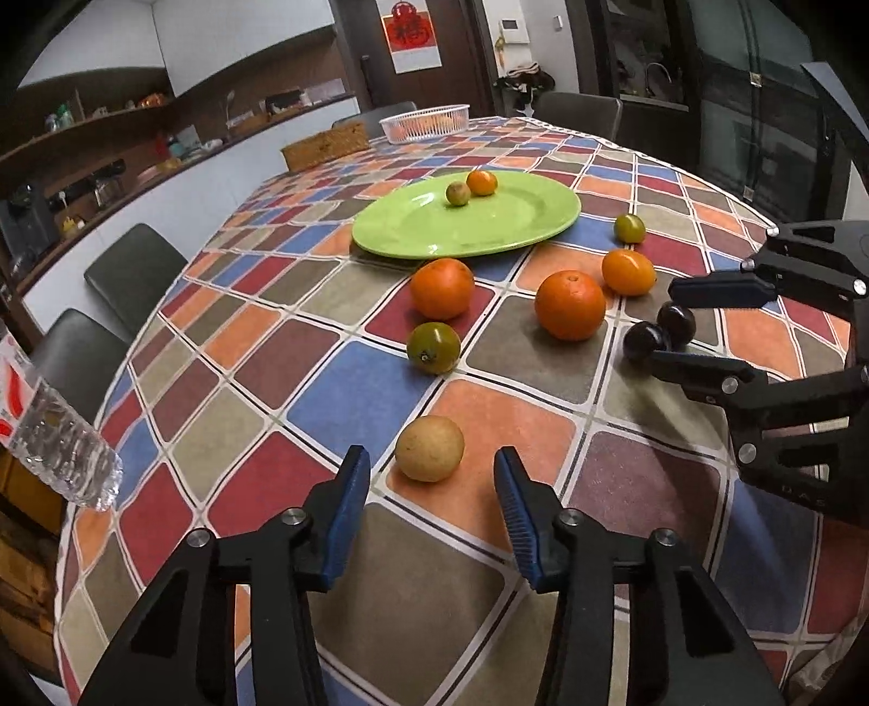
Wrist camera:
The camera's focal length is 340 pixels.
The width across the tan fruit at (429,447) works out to 2.7 cm.
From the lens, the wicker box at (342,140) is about 77.3 cm away.
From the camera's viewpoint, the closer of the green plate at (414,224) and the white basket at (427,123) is the green plate.
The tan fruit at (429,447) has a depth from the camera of 12.6 cm.
